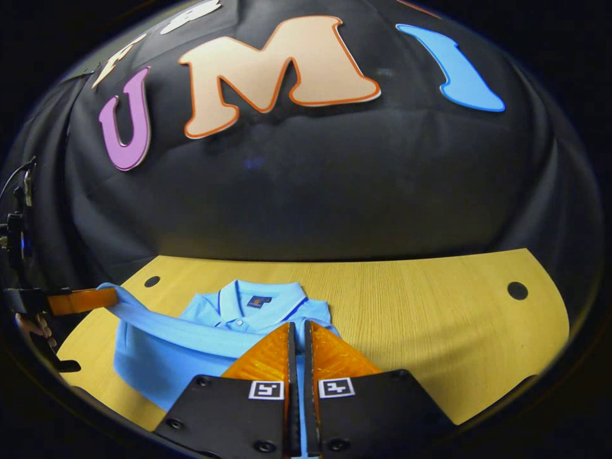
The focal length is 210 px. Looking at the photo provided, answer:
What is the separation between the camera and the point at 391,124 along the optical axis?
269 mm

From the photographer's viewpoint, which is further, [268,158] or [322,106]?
[268,158]

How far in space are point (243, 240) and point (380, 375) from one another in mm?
404

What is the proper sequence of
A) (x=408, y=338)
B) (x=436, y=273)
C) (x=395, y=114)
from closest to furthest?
(x=408, y=338) < (x=395, y=114) < (x=436, y=273)

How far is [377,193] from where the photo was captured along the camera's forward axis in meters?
0.33

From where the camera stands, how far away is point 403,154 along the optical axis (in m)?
0.29

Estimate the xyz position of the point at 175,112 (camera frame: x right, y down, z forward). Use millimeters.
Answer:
(-256, -269, 280)

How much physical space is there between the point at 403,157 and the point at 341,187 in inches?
4.88

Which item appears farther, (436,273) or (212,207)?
(212,207)

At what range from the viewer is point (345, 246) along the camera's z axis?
390 millimetres

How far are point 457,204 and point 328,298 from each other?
0.31 m

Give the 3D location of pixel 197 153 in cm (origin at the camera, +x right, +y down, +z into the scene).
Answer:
(-20.8, -17.0, 33.3)

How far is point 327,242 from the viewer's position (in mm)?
393

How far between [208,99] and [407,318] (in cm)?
52.4

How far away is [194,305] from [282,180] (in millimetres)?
319

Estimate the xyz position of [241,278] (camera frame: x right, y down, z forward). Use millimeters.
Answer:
(-134, 118, 404)

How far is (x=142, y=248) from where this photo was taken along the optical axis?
1.676ft

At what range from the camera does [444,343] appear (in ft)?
0.60

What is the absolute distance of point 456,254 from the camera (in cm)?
35.5

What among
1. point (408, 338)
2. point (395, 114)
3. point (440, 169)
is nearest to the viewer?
point (408, 338)

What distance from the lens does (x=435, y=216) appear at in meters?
0.33

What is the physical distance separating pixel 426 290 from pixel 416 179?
211 mm

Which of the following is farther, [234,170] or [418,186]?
[234,170]
